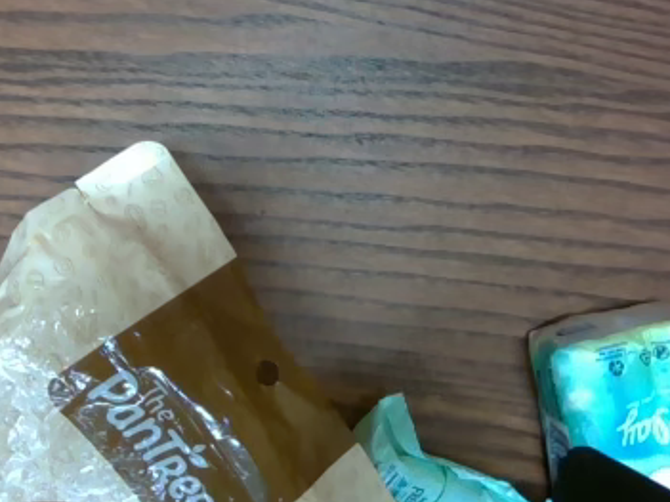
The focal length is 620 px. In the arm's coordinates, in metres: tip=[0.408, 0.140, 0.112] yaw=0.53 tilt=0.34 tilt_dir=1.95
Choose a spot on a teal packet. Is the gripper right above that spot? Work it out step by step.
Teal packet: at (630, 365)
Going straight down, the gripper lands at: (244, 346)
Error right in the image: about 0.117 m
Error up in the image: about -0.010 m
Image right, in the arm's axes = (cos(yaw), sin(yaw)) = (cos(0.53), sin(0.53)) = (0.863, 0.506)
Image up, in the arm's axes = (-sin(yaw), cos(yaw)) = (-0.506, 0.863)
Move = error right * image right + error up * image up = 0.117 * (0.863, 0.506) + (-0.010) * (-0.506, 0.863) = (0.106, 0.051) m
Goal = tip + move = (0.408, 0.140) + (0.106, 0.051) = (0.514, 0.191) m
Length of the move = sqrt(0.106^2 + 0.051^2) = 0.118 m
Lined up (within 0.02 m)? 0.118 >= 0.02, so no
